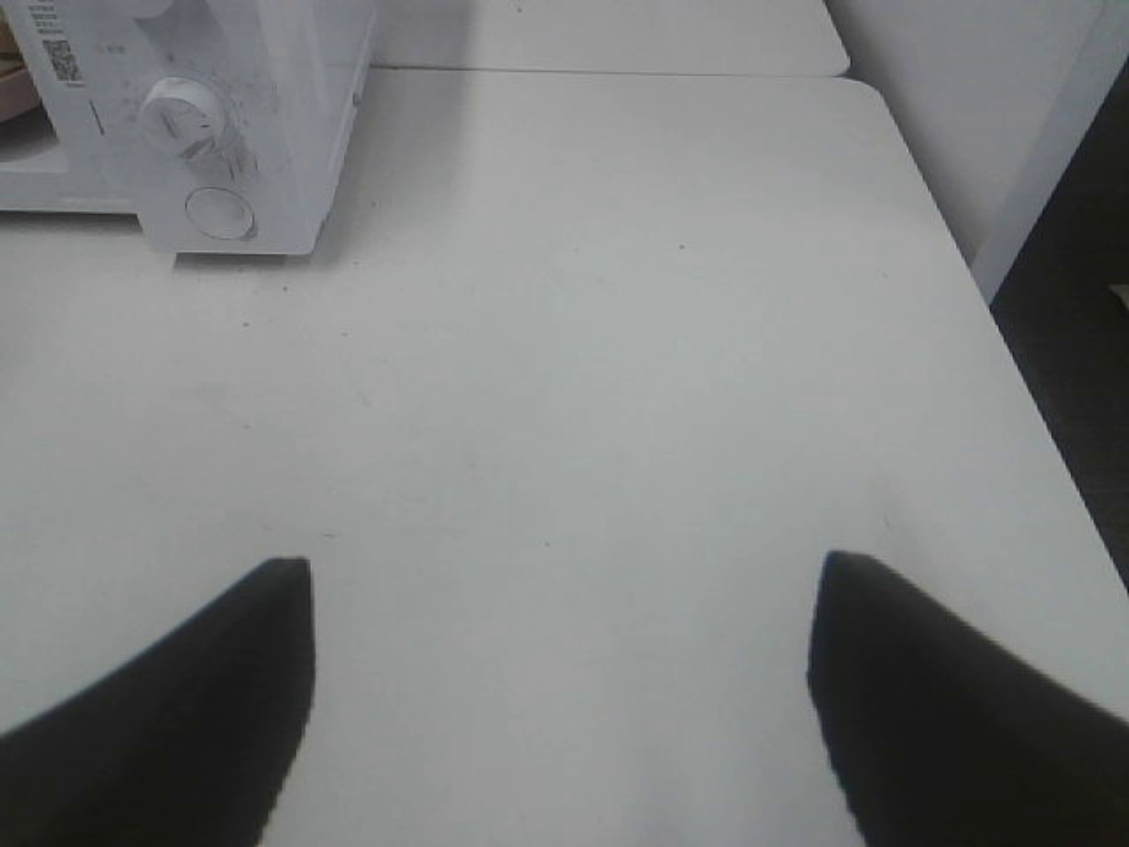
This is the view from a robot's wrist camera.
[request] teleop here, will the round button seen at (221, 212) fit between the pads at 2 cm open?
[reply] No
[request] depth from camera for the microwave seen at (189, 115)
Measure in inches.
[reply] Around 16.9 in
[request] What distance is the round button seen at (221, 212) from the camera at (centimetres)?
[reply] Around 48.9 cm
